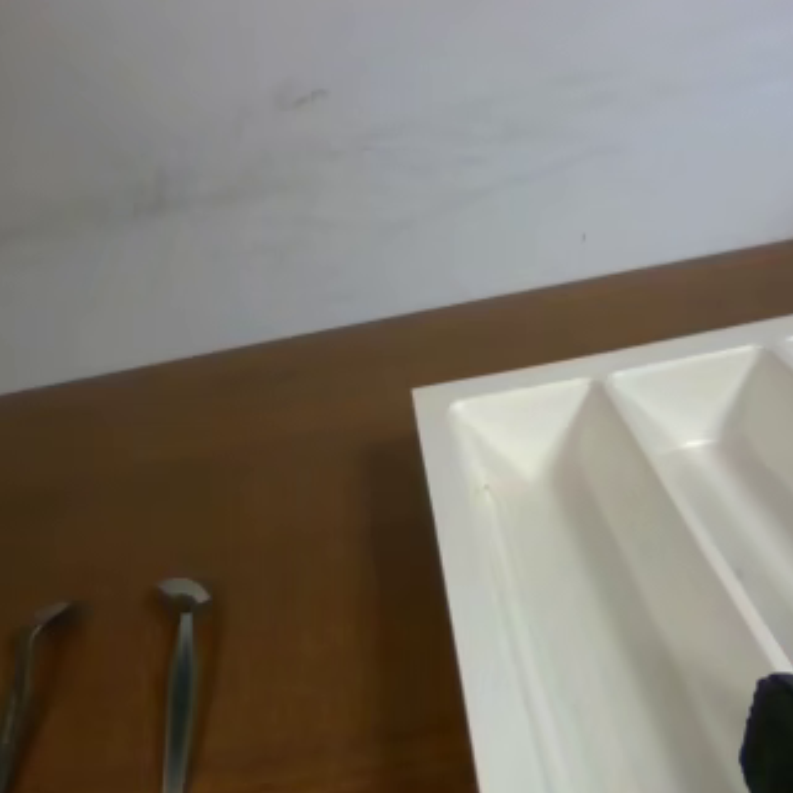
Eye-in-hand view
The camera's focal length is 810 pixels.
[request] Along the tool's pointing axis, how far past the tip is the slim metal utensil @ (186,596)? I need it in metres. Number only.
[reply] 0.244
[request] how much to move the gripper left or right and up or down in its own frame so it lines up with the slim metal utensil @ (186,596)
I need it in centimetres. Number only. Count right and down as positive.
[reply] (-9.0, 16.7)
